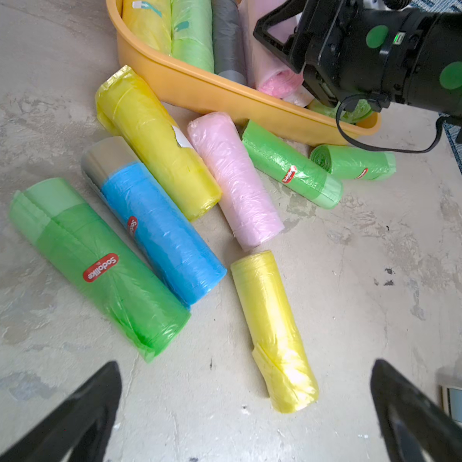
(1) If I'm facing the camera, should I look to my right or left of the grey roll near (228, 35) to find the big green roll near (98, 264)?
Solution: right
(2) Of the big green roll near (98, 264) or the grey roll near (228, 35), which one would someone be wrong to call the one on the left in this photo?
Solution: the grey roll
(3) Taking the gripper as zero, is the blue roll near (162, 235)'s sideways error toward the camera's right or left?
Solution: left
